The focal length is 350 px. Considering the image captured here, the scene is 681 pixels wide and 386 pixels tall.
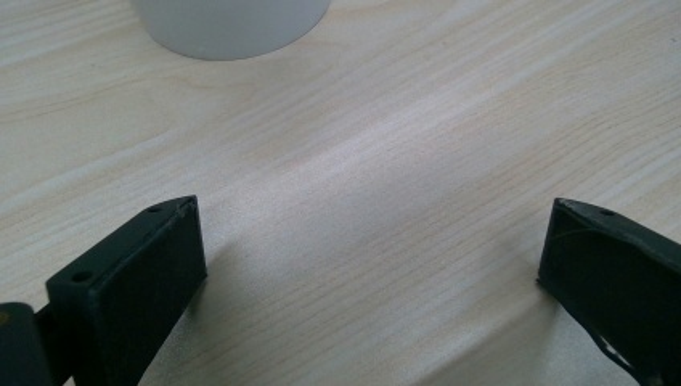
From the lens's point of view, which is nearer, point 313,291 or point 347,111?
point 313,291

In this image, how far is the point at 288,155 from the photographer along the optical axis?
0.115m

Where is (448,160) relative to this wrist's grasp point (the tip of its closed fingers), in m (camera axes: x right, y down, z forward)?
(0.026, -0.018, 0.000)

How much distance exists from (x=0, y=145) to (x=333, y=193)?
4.52 inches

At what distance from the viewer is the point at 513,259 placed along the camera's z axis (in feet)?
0.327

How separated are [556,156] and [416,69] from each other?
0.057 metres

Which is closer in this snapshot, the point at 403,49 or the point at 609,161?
the point at 609,161

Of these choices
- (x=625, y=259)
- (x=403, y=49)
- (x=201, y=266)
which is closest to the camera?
(x=625, y=259)

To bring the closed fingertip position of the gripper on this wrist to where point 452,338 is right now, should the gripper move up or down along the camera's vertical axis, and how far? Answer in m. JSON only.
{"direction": "down", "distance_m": 0.030}

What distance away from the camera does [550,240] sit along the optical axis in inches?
3.21

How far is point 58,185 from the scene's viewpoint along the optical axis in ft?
0.364

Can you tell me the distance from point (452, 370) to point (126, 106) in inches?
5.32

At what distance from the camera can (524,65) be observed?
132 millimetres

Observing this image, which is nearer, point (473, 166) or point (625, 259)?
point (625, 259)

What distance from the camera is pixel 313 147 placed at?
0.117 metres

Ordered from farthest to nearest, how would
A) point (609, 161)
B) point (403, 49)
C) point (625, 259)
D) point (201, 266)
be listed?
point (403, 49)
point (609, 161)
point (201, 266)
point (625, 259)

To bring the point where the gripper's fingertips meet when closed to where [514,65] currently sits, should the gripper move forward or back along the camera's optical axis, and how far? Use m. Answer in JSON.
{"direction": "forward", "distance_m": 0.018}

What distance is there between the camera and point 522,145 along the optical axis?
11.6 cm

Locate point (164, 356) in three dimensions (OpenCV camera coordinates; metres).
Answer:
(-0.046, 0.042, 0.090)

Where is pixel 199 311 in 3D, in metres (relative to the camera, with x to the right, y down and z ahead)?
(-0.038, 0.032, 0.094)

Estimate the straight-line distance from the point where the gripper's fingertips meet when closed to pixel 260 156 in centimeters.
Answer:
4.1

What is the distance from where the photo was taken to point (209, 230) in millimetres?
104

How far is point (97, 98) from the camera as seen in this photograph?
0.415ft

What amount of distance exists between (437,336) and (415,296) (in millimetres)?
11

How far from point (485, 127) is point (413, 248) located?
0.051 m

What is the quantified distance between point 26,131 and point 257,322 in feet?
0.352

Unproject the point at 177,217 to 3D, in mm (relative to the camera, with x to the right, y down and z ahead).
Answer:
(-35, 5, 74)
